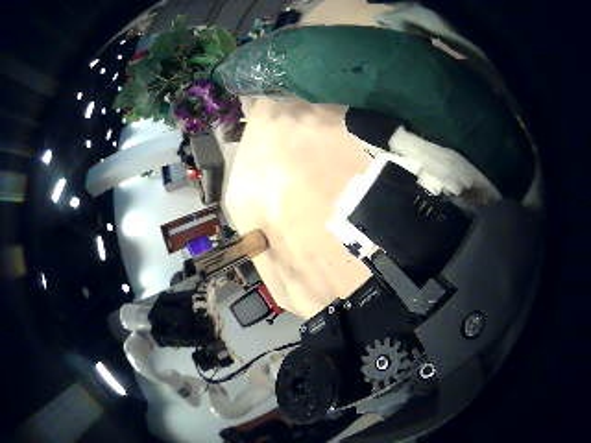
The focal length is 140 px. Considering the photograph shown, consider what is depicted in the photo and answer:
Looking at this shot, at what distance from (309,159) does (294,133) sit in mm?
80

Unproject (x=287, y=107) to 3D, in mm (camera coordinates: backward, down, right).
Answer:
(-295, -279, -13)

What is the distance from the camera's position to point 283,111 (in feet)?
1.015

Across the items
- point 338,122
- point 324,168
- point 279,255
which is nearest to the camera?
point 338,122

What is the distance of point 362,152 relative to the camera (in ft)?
0.679

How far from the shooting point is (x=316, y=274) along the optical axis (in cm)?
43.2

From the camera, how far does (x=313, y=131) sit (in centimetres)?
26.9

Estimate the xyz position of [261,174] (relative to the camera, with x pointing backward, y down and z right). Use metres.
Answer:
(-0.505, -0.164, -0.116)

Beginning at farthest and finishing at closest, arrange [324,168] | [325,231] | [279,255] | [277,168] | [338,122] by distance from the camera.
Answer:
[279,255] > [277,168] > [325,231] > [324,168] > [338,122]

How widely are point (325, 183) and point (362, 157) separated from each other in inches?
3.92

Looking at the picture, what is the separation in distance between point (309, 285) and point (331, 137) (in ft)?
1.576

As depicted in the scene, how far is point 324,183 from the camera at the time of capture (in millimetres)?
297

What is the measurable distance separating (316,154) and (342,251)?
0.761 ft

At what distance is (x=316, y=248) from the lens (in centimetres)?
39.0

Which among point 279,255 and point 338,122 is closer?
point 338,122

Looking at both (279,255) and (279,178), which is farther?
(279,255)

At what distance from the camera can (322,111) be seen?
0.761 ft

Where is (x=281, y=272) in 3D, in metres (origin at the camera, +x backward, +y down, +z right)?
(-0.657, 0.265, -0.052)

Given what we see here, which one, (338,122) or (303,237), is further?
(303,237)

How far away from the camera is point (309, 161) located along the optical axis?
308 mm

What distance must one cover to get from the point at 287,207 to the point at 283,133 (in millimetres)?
219

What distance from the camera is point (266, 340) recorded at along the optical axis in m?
1.534

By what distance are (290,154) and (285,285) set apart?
2.015 feet
